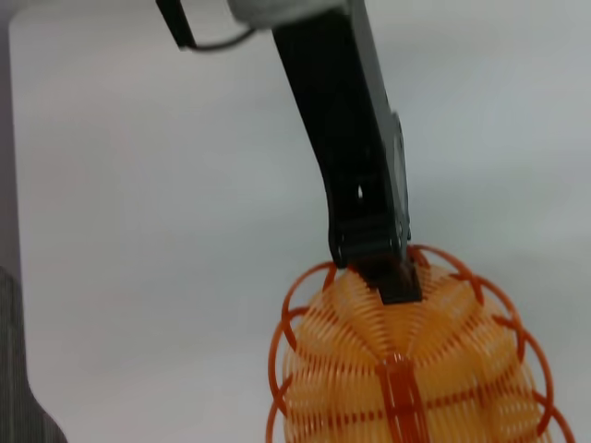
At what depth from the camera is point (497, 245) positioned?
399 millimetres

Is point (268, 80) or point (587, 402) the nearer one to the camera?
point (587, 402)

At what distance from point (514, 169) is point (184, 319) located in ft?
0.866

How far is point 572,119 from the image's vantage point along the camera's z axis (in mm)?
425

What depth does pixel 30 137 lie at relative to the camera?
0.508 meters

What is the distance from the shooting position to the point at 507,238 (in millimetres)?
400

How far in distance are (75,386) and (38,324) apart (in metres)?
0.058

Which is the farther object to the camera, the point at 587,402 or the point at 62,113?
the point at 62,113

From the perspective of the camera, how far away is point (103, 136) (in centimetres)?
49.7

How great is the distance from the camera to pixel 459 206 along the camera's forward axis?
0.413 metres

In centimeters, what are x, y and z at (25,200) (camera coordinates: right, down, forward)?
(-21.2, -1.3, 48.1)

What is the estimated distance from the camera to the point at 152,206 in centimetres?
46.2

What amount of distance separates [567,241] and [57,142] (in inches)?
16.17

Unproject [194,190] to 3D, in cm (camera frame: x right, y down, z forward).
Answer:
(-6.9, -2.1, 46.2)

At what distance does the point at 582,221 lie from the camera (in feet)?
1.299

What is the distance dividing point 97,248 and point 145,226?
41 millimetres

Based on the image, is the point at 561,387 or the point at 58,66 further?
the point at 58,66

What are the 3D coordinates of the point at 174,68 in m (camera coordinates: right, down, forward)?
(-0.094, -0.132, 0.513)

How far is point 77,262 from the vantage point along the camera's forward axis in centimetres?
45.4

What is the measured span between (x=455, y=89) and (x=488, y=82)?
2.5 centimetres

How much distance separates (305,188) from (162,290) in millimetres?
133
